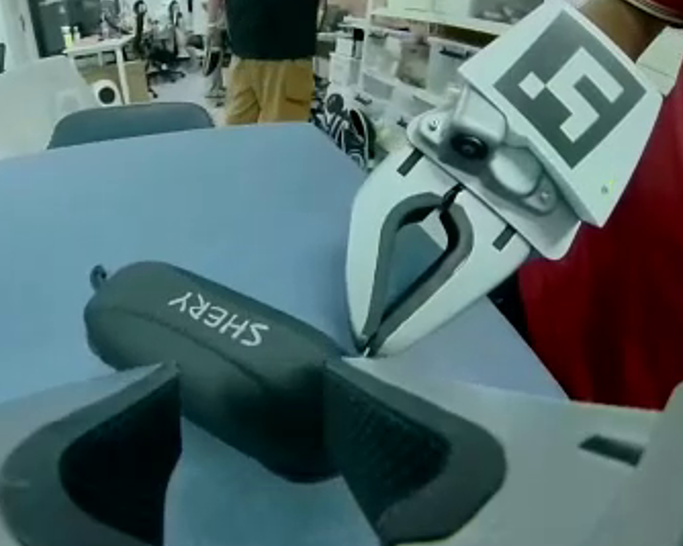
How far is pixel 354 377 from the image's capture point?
9.3 cm

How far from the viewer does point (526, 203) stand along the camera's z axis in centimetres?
15.0

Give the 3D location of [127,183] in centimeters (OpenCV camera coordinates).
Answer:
(-25.1, -10.2, 29.7)

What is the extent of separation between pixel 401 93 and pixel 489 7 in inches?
29.81

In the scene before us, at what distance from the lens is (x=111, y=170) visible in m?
0.307

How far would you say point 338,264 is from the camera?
0.916ft

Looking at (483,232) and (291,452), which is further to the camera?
(483,232)

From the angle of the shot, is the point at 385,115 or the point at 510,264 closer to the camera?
the point at 510,264

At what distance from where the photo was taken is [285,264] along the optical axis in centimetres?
26.6

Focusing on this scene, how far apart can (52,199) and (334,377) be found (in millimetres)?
377

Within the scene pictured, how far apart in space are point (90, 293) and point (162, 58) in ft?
16.603

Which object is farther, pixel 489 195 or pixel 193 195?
pixel 193 195

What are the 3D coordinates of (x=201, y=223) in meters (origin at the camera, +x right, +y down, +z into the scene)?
(-0.136, -0.046, 0.279)

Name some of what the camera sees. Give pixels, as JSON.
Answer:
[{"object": "black zipped glasses case", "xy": [187, 317]}]

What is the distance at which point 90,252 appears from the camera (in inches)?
8.71

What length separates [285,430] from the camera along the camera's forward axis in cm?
11.7

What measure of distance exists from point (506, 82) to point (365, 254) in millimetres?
108

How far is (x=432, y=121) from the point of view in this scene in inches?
5.92
